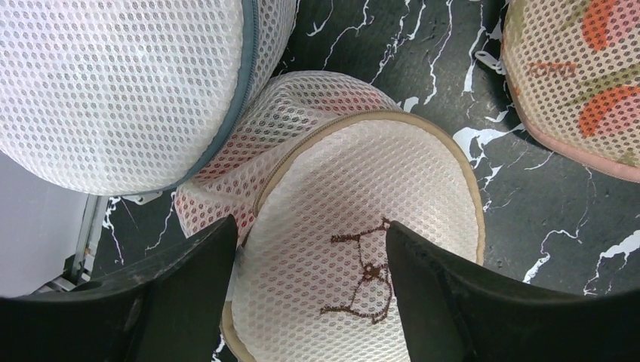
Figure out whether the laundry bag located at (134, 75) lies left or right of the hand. left
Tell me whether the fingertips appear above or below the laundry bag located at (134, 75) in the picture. below
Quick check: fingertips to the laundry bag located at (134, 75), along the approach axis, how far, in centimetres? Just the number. 3.9
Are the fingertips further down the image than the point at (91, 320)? no
